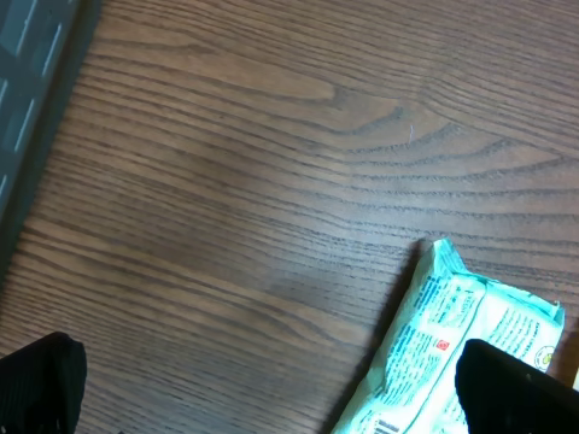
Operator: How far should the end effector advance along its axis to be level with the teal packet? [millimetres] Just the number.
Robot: 76
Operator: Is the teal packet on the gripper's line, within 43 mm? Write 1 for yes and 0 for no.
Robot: 0
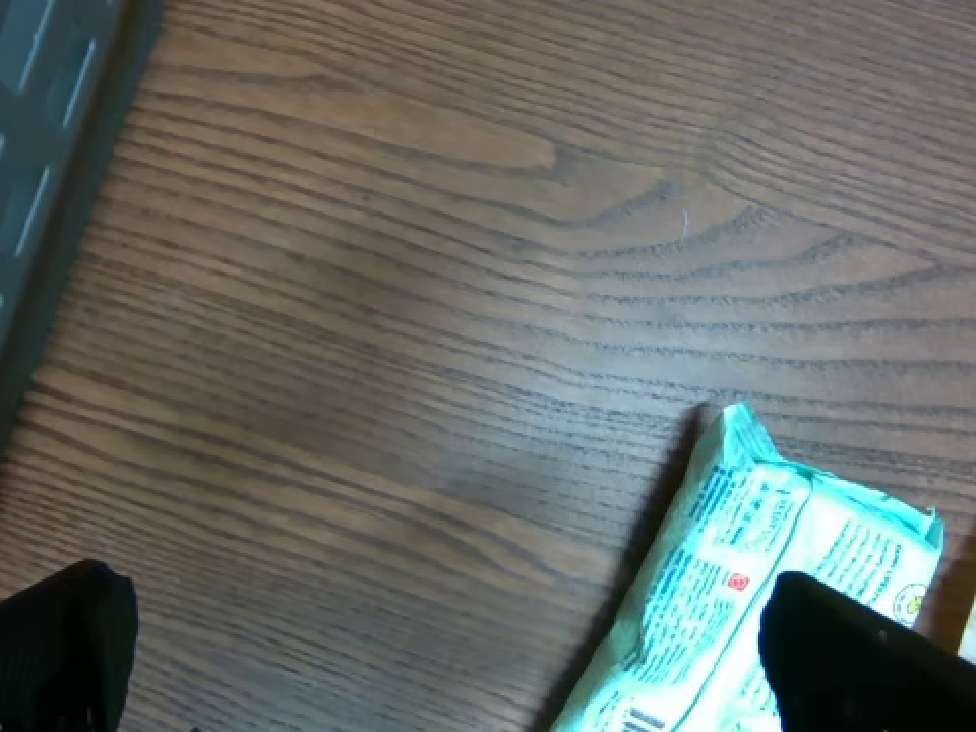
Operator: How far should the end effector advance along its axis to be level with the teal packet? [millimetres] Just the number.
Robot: 76
